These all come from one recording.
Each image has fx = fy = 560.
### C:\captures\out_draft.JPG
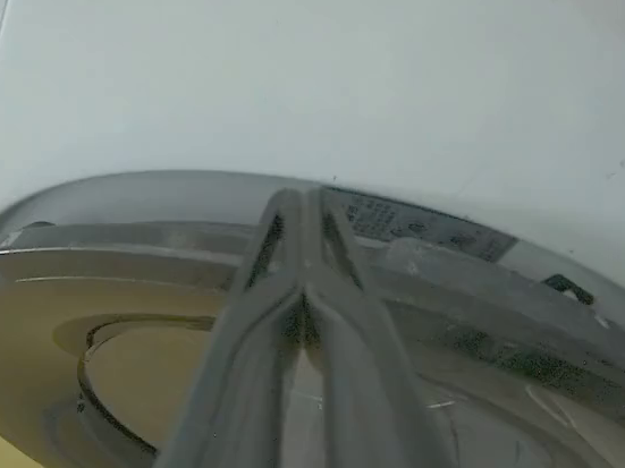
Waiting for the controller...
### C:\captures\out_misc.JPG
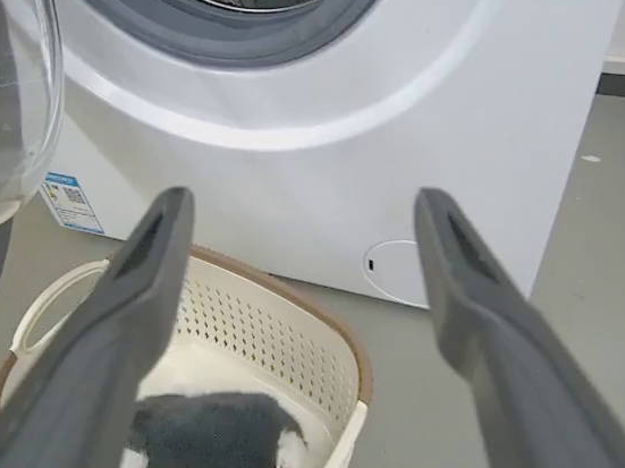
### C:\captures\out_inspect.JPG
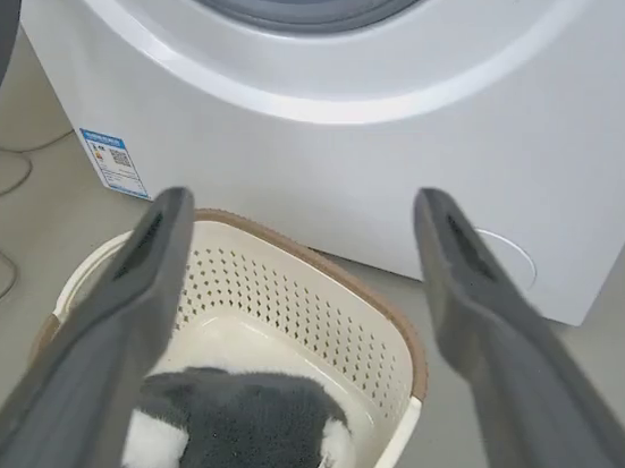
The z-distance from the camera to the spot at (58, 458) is 7 cm.
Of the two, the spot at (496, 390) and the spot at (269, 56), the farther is the spot at (269, 56).
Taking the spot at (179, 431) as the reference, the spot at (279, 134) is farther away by 7 cm.
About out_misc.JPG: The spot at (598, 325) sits 65 cm from the camera.
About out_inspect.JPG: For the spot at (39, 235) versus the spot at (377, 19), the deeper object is the spot at (39, 235).
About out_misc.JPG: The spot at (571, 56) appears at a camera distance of 37 cm.
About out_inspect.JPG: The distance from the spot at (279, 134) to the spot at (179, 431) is 27 cm.
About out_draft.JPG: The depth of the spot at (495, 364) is 20 cm.
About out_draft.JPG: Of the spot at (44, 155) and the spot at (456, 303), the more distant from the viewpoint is the spot at (44, 155).
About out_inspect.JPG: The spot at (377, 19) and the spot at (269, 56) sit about 11 cm from each other.
